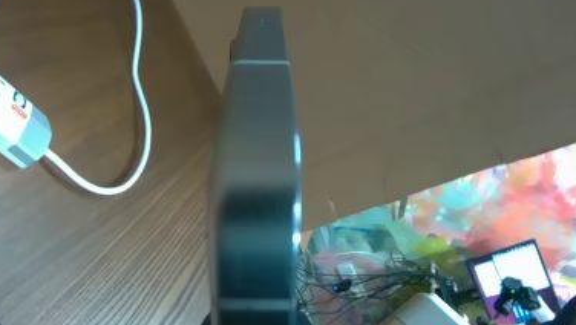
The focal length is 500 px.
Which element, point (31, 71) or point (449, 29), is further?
point (449, 29)

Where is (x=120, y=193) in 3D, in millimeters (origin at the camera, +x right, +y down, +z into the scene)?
(-214, 40, 620)

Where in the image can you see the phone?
(258, 175)

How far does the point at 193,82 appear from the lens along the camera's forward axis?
891 mm

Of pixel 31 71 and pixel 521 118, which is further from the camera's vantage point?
pixel 521 118

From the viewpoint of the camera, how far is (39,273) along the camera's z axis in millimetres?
475

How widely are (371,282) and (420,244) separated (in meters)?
0.32

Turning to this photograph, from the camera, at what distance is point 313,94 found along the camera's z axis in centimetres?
92.6

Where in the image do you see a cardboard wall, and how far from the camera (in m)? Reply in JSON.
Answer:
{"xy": [460, 22], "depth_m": 0.825}

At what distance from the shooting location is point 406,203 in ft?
8.03

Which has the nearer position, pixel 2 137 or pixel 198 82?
pixel 2 137

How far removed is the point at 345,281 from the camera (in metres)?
2.59

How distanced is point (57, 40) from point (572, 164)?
2.21 meters

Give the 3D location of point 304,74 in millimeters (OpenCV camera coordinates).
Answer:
(28, -161, 915)

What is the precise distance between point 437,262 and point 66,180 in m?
2.23

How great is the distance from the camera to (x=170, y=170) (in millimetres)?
735

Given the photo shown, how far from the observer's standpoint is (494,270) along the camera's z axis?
92.27 inches

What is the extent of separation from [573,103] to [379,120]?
0.32 meters

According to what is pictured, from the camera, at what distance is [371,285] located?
2576 millimetres
